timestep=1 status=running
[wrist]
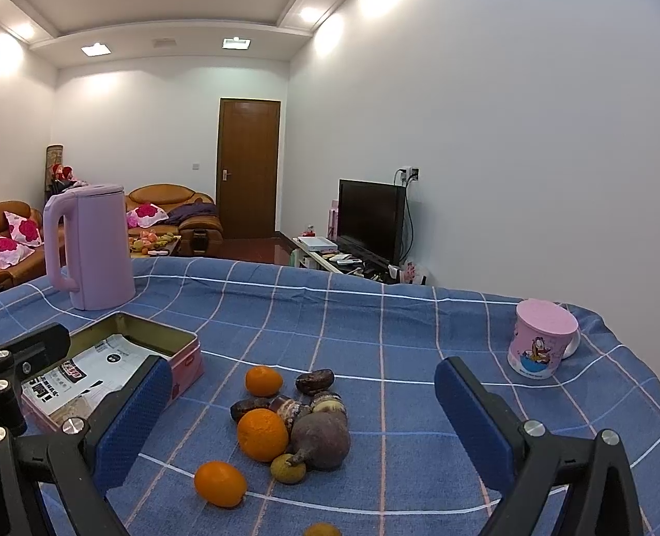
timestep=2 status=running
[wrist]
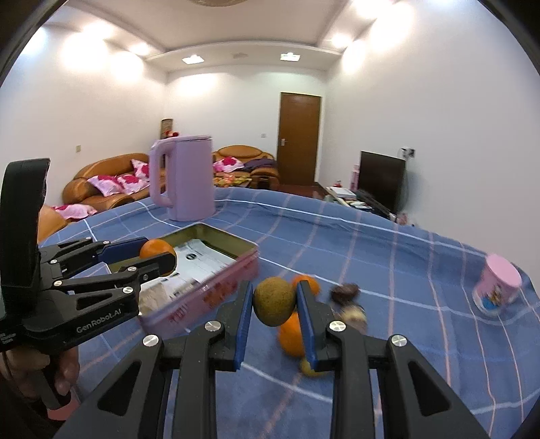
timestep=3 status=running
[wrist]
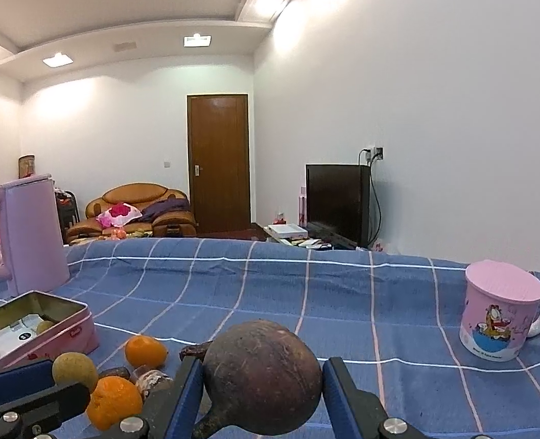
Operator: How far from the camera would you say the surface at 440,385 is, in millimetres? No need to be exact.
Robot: Estimated at 223 mm.
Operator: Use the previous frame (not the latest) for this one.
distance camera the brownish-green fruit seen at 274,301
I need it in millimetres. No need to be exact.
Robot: Around 106 mm.
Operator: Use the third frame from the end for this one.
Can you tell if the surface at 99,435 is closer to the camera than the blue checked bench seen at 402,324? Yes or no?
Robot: yes
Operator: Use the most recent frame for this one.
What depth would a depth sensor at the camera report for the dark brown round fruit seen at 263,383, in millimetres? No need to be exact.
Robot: I'd estimate 94 mm.
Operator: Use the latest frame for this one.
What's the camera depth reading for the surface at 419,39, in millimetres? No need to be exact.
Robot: Roughly 1205 mm.
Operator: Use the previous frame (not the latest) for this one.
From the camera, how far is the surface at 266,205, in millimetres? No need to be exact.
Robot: Around 512 mm.
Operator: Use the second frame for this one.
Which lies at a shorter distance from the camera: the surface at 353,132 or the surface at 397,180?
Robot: The surface at 397,180 is closer to the camera.
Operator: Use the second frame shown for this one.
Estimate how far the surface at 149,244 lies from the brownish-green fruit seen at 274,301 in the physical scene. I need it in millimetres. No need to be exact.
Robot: Roughly 138 mm.
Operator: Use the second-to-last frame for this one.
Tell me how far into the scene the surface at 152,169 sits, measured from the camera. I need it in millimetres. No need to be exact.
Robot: It's about 394 mm away.
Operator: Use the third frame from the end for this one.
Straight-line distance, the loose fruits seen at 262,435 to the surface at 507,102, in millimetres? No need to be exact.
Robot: About 1426 mm, straight-line.
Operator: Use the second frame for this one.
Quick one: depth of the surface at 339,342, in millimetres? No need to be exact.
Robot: The depth is 65 mm.
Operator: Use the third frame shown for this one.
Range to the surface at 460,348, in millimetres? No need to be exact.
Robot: Close to 281 mm.
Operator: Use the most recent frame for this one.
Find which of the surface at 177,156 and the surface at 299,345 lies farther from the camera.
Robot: The farther one is the surface at 177,156.
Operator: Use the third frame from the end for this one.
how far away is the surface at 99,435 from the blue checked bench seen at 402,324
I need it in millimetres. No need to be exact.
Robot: Estimated: 456 mm.
